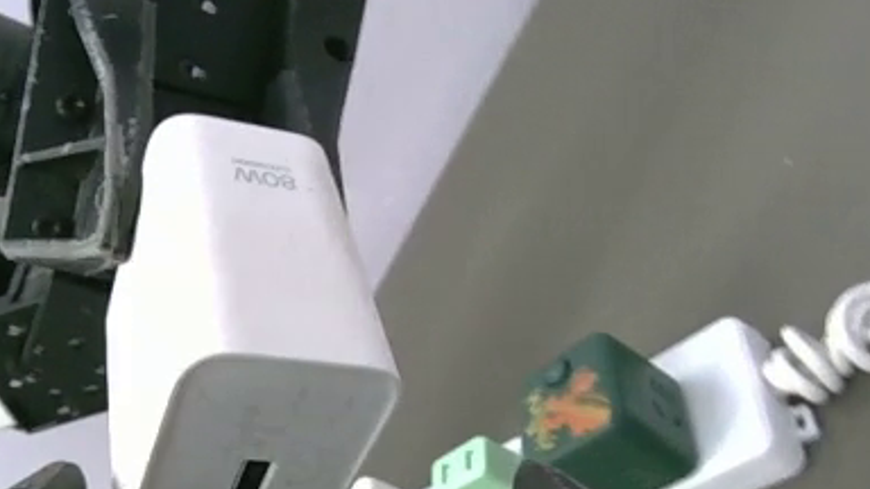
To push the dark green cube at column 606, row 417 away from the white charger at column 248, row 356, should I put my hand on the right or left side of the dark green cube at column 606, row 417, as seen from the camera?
Left
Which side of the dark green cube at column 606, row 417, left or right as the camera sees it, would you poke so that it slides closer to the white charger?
Right
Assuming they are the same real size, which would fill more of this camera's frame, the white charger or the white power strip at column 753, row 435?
The white charger
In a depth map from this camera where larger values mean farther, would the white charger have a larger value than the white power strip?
No
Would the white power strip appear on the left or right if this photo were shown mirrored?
Left
